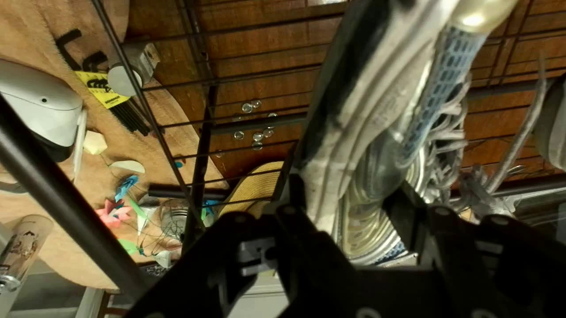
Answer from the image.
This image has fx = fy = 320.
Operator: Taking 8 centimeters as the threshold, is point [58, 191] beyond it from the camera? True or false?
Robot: True.
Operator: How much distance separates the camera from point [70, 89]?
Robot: 49.8 centimeters.
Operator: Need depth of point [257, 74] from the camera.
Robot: 54.0 centimeters.
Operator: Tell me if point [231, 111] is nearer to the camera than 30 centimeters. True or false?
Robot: False.
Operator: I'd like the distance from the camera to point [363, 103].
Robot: 12.3 centimeters.
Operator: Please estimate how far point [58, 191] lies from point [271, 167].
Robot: 53.4 centimeters.
